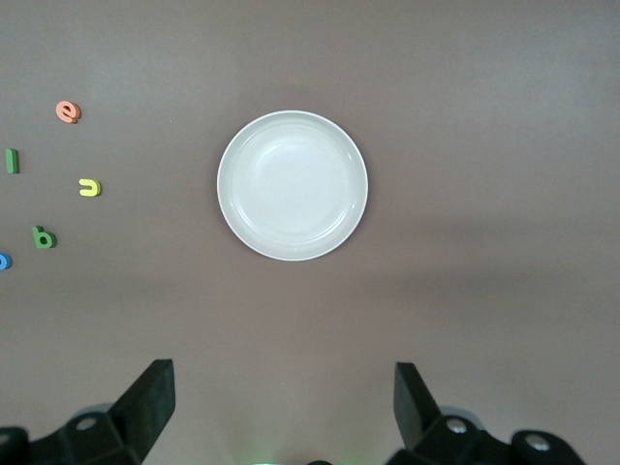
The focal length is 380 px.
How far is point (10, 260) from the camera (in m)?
0.54
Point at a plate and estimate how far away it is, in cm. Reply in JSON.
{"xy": [292, 173], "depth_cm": 50.6}
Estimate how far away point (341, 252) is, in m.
0.54
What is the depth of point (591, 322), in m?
0.56
